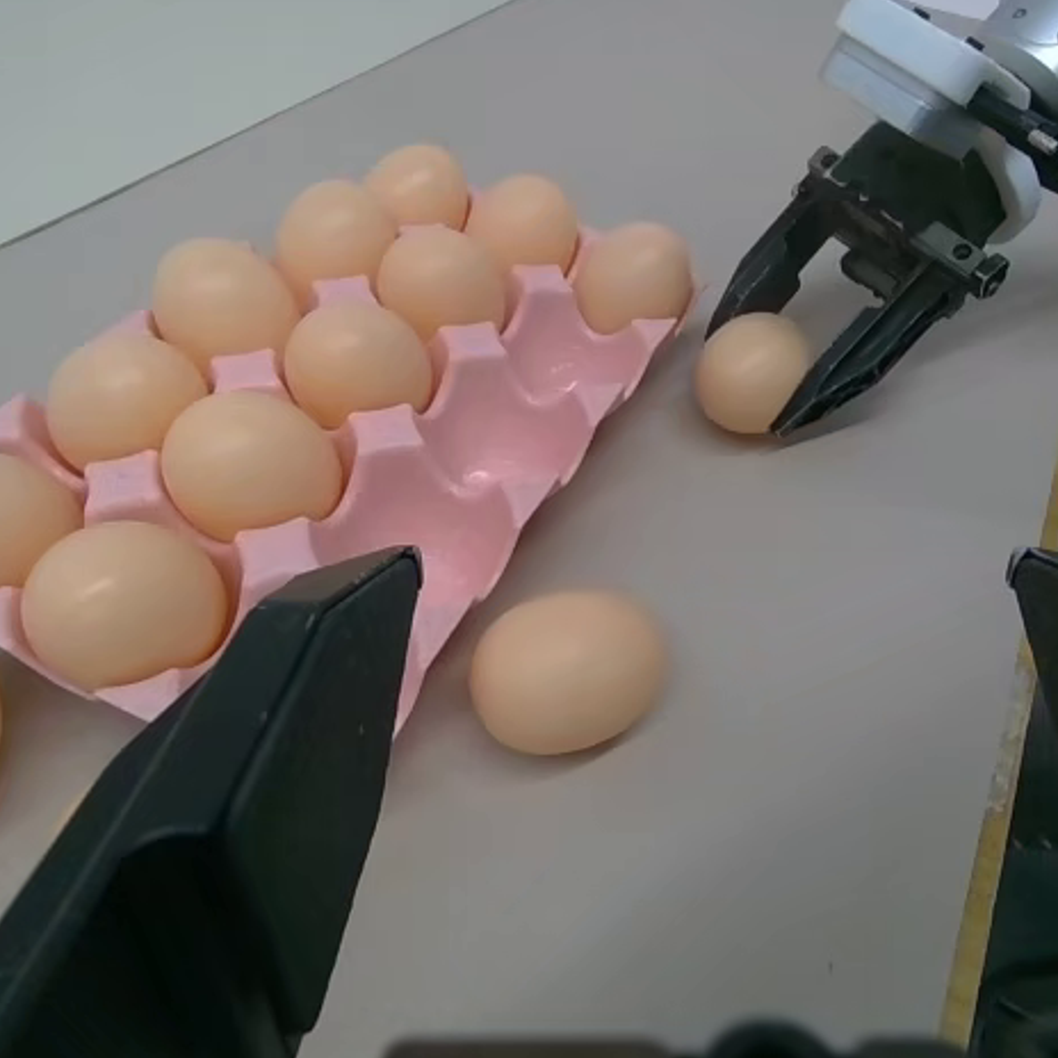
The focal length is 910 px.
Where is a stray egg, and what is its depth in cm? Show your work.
Position in the image: (568, 669)
Edges: (473, 702), (664, 639)
Apparent size = sqrt((664 - 473)**2 + (702 - 639)**2) = 201 px
Physical size ~ 4.7 cm
Distance from the camera = focal length * physical size / apparent size = 910 * 4.7 / 201 = 21.3 cm
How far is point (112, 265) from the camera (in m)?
0.31
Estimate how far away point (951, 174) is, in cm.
28.9
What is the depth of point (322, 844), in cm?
7.2
